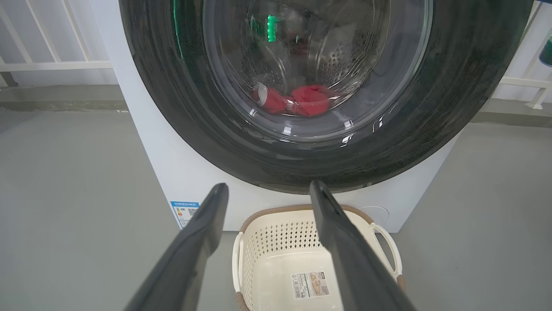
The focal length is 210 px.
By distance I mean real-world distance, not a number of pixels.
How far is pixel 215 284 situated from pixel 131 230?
0.267 metres

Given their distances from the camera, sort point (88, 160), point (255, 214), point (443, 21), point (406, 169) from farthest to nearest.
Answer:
point (88, 160), point (255, 214), point (406, 169), point (443, 21)

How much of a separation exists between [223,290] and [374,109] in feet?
1.488

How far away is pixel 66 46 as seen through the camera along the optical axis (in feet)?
3.192

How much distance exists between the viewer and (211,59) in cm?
30.6

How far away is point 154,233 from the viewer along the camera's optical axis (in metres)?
0.527

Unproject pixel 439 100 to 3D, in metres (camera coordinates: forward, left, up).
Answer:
(0.284, -0.228, 0.068)

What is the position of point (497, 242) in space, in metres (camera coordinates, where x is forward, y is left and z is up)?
(0.515, -0.580, -0.237)

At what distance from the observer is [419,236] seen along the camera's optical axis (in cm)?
53.4

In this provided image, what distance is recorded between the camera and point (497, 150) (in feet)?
2.774

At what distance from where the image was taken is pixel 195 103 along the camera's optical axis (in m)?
0.309

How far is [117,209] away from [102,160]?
29.0 cm

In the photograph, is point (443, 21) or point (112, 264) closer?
point (443, 21)

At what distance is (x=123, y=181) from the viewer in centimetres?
67.9

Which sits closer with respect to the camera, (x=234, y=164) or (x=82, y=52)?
(x=234, y=164)

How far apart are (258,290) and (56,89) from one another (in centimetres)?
152.0

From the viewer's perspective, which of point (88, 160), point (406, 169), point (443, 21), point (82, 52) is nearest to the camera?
point (443, 21)

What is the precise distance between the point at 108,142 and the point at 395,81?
102.8cm

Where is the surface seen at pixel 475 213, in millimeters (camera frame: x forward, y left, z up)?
(592, -590, -182)

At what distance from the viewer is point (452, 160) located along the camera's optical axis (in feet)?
2.586

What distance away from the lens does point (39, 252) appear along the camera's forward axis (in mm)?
475

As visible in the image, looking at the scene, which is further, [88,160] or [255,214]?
[88,160]

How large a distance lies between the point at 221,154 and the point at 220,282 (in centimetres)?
29.0
